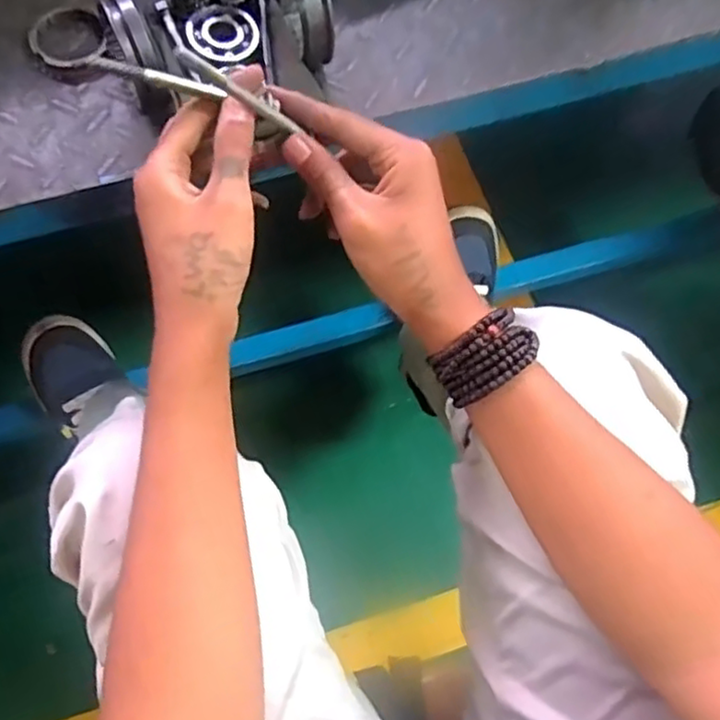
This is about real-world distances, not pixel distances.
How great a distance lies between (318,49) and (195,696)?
42.7 cm

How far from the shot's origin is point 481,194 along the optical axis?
1305mm

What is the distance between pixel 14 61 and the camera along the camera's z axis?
0.508m

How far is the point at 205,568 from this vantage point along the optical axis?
1.143 ft

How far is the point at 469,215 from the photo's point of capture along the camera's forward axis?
0.868 meters

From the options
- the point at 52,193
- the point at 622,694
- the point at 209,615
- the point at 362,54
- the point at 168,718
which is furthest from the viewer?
the point at 362,54

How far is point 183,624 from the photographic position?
332 millimetres

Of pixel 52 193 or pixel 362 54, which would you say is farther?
pixel 362 54

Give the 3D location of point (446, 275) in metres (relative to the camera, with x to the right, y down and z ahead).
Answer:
(0.050, -0.049, 0.407)

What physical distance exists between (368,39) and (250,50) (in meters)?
0.102

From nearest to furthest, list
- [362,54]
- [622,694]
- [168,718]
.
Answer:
[168,718]
[622,694]
[362,54]

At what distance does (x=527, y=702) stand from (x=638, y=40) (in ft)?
1.669

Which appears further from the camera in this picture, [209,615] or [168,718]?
[209,615]

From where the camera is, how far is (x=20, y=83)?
0.502 meters

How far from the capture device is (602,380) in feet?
1.531

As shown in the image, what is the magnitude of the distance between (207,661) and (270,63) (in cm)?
41.3

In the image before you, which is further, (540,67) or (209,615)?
(540,67)

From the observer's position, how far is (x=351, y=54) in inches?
21.31

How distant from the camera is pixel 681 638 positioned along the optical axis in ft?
1.156

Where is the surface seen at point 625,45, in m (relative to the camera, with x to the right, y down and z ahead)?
(0.205, -0.243, 0.561)

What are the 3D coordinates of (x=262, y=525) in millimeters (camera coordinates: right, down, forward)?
(-65, 111, 430)

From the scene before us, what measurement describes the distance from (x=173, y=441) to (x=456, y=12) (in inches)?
16.84

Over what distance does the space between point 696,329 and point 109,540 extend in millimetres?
1309
